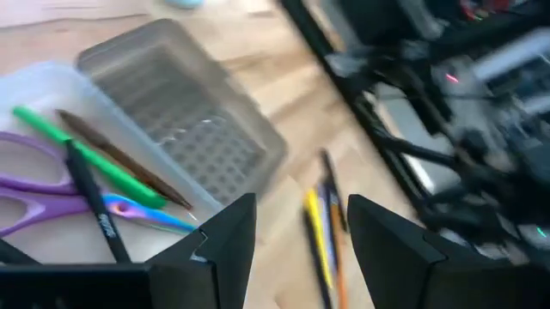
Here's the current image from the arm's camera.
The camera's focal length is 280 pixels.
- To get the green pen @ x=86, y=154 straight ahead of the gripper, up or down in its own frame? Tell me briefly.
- It's down in the gripper's frame.
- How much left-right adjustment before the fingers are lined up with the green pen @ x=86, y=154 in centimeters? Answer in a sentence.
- The TCP must translate sideways to align with the green pen @ x=86, y=154, by 17.3 cm to the left.
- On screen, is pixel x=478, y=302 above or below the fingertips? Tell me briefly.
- In the photo, pixel x=478, y=302 is below the fingertips.
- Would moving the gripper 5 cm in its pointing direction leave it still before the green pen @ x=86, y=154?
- yes
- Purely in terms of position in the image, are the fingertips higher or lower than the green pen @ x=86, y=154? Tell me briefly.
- The fingertips are lower in the image.
